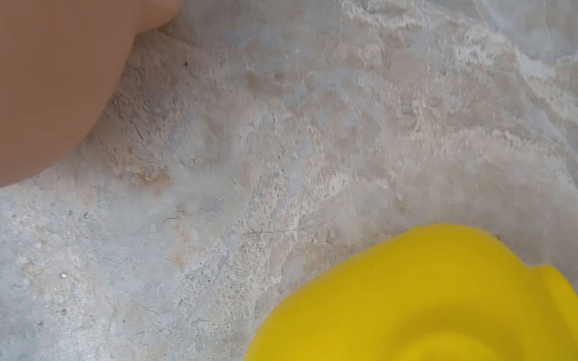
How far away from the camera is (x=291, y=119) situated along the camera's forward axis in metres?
0.194

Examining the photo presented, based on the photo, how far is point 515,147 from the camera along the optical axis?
18.5cm

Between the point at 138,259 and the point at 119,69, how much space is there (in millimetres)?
75

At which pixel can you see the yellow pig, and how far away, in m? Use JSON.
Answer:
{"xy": [379, 318], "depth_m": 0.094}

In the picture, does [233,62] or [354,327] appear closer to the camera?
[354,327]

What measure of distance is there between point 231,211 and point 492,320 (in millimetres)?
130

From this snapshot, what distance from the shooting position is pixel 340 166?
0.625 feet

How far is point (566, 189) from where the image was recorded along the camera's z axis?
181mm

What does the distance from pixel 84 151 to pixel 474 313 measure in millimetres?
175

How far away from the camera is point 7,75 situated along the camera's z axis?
13.4 cm

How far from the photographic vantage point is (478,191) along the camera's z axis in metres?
0.184

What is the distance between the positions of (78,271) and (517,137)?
0.705 ft

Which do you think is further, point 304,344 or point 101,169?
point 101,169

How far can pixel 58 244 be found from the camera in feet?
0.639

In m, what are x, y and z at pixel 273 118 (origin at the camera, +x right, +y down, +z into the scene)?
(-0.005, -0.025, 0.194)

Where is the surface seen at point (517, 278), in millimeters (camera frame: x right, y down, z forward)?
(64, 25, 98)

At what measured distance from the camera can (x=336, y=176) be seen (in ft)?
0.624

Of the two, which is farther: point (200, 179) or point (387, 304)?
point (200, 179)
